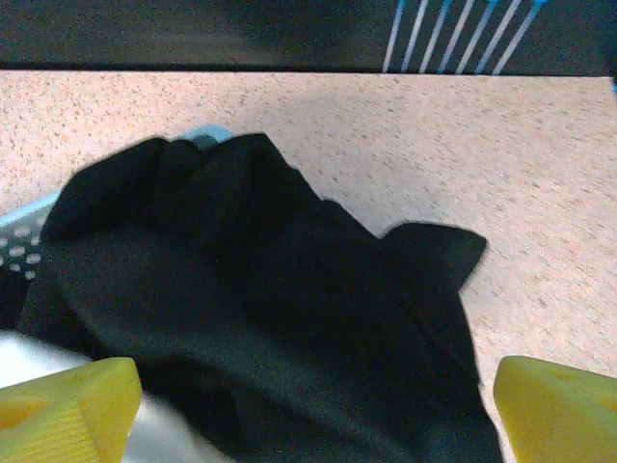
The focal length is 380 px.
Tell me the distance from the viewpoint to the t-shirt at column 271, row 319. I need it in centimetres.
12.5
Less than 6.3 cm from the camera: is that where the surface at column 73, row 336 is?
no
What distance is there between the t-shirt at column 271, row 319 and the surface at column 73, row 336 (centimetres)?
9.0
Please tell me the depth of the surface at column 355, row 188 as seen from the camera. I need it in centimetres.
32.8
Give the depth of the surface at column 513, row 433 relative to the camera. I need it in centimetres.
8.6
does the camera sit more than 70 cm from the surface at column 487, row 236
no
